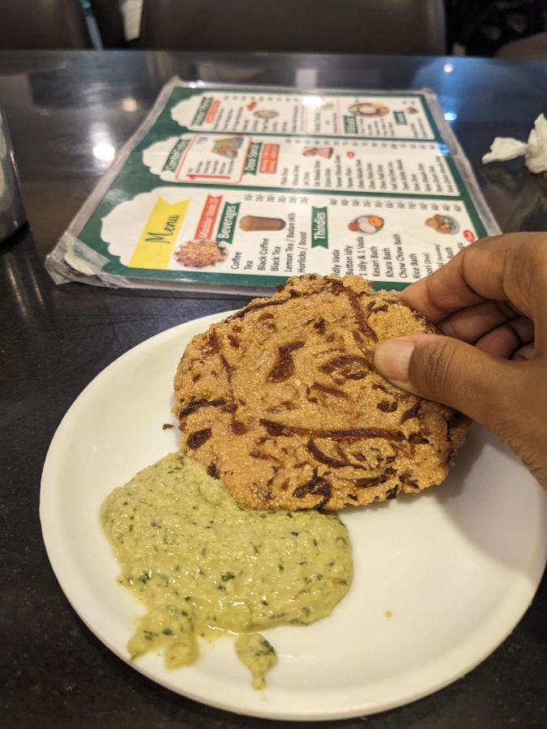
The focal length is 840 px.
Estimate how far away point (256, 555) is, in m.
0.269
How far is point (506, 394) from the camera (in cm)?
25.9
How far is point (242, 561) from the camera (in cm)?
26.8
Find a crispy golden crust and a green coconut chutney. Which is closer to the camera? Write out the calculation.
Crispy golden crust: at (312, 401), depth ≈ 29.6 cm
Green coconut chutney: at (220, 563), depth ≈ 26.8 cm
Depths: 26.8 < 29.6
Closer to the camera: green coconut chutney
